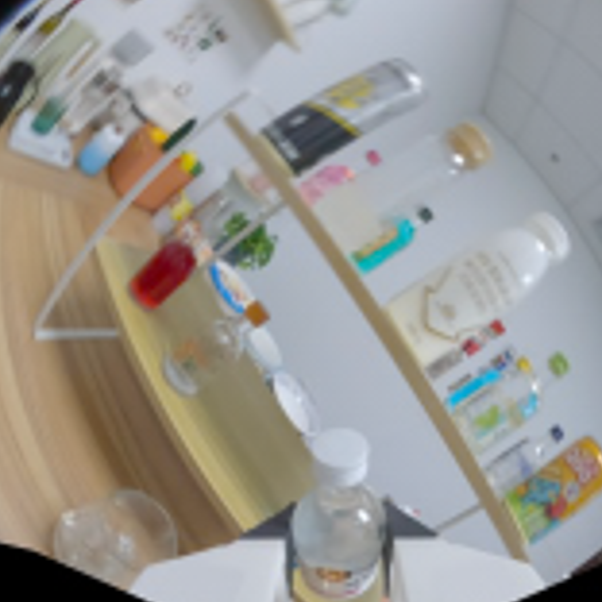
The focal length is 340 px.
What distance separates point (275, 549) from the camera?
About 8 cm.
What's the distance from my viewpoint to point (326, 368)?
About 207 cm.
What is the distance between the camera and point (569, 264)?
About 169 cm.
